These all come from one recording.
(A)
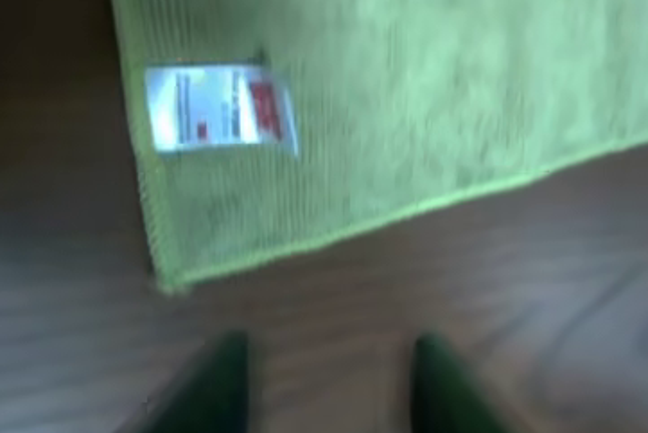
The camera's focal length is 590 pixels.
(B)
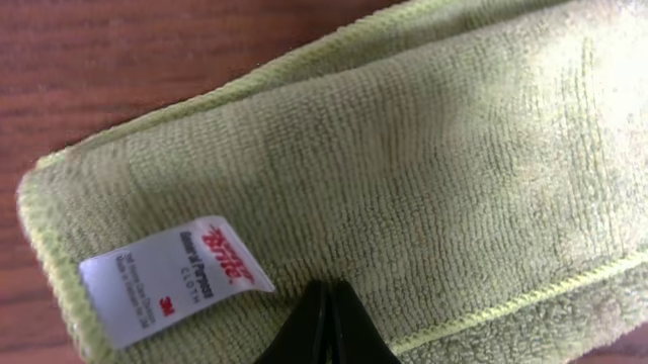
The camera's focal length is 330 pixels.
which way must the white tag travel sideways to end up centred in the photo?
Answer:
right
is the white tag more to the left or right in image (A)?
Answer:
left
